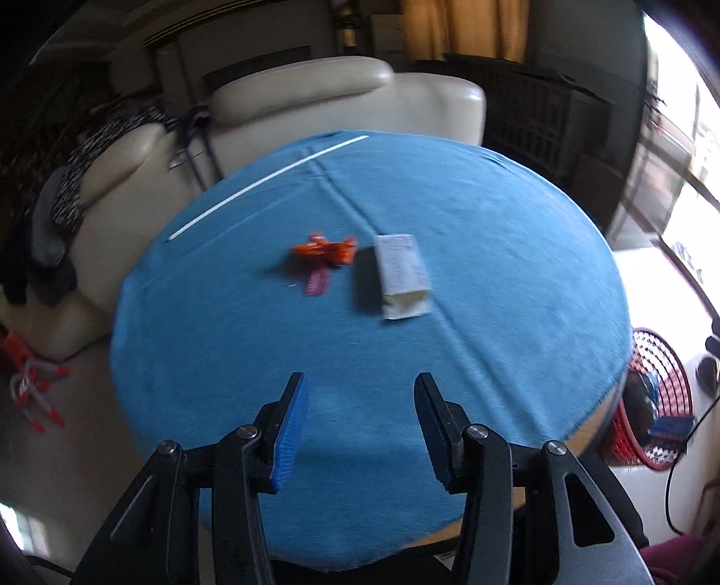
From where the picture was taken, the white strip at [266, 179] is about 21.4 in away.
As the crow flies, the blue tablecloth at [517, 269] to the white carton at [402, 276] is 6.0 in.
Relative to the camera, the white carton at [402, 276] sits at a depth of 11.3 in.
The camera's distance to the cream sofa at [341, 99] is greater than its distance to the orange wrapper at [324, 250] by 11.3 in.
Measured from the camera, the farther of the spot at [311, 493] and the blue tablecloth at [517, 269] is the blue tablecloth at [517, 269].
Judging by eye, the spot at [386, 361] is 9.7 in from the camera.
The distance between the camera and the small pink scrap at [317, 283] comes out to 12.5 in.
